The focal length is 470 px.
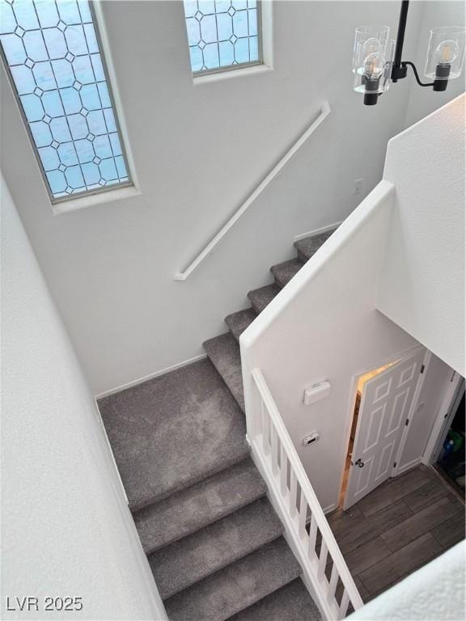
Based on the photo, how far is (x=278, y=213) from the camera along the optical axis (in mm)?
4484

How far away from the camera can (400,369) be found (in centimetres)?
456

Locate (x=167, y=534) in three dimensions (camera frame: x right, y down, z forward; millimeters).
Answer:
(-516, 1777, 3711)

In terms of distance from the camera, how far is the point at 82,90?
3.37 meters

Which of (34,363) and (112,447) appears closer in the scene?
(34,363)

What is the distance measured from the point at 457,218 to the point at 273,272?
2.22 meters

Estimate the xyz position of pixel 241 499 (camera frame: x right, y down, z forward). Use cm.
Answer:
(7, 158, 392)

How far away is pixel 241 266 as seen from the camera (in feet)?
15.1

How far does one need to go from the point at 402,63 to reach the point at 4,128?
2538 mm

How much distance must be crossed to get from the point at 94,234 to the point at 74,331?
2.99ft

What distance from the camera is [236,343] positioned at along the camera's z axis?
4.80 m

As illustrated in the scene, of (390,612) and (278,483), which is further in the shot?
(278,483)

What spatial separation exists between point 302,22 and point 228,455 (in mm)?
3603

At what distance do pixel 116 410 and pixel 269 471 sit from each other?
1.59 m

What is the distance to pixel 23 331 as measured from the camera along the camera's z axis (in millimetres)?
1335

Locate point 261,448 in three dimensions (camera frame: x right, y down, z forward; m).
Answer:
(0.24, 1.15, 3.92)

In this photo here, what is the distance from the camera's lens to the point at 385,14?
4.01m

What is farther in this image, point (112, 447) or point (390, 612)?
point (112, 447)

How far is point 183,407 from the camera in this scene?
177 inches

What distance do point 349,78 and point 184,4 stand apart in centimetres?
160

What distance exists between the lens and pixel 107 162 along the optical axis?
146 inches

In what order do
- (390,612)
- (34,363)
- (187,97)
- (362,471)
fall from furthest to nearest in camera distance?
1. (362,471)
2. (187,97)
3. (34,363)
4. (390,612)

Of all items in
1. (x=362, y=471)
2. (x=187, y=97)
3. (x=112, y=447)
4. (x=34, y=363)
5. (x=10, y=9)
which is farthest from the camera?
(x=362, y=471)
